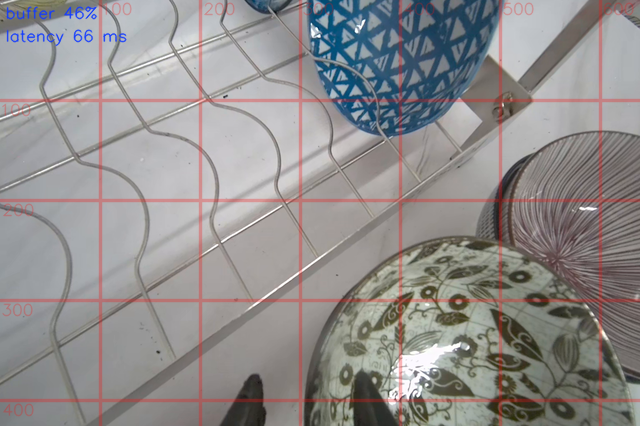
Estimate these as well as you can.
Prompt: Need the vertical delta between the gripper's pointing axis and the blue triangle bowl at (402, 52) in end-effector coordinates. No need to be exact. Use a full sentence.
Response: In the wrist view, the vertical jog that puts the tool tip in line with the blue triangle bowl at (402, 52) is 100 millimeters up.

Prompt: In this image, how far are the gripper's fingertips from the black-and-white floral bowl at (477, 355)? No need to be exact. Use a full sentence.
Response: From the fingertips, the distance to the black-and-white floral bowl at (477, 355) comes to 95 millimeters.

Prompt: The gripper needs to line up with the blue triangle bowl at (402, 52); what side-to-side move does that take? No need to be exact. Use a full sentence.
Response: Laterally, the blue triangle bowl at (402, 52) lies away from the gripper tips by 52 millimeters to the right.

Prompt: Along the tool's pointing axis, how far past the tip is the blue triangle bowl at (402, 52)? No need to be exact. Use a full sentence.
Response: Measured along the approach axis, the fingertips are short of the blue triangle bowl at (402, 52) by 114 millimeters.

